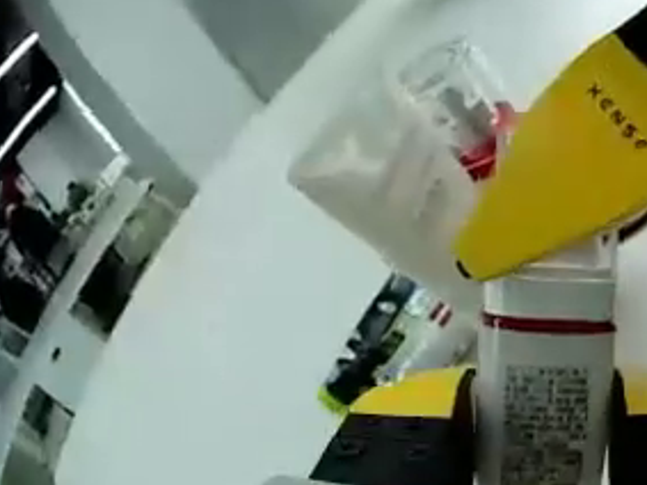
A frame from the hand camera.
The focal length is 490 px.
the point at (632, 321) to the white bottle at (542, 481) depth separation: 13 cm
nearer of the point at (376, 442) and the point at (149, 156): the point at (376, 442)
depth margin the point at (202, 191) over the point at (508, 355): 105 cm
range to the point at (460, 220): 17 cm
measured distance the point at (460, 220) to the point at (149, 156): 285 cm
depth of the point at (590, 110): 7 cm
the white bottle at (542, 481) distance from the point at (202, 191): 111 cm
